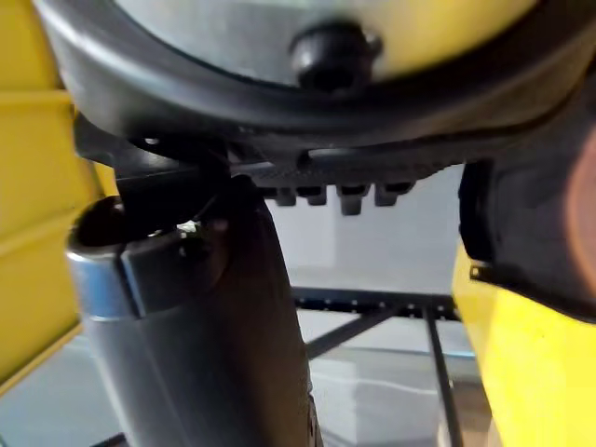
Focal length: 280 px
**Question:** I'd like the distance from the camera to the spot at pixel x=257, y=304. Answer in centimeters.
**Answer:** 6.7 cm.

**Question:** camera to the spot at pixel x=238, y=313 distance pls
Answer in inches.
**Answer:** 2.4 in.

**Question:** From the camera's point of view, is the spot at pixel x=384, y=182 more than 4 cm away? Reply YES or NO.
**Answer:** YES.

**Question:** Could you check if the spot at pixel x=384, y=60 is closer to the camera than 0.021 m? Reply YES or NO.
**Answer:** NO.

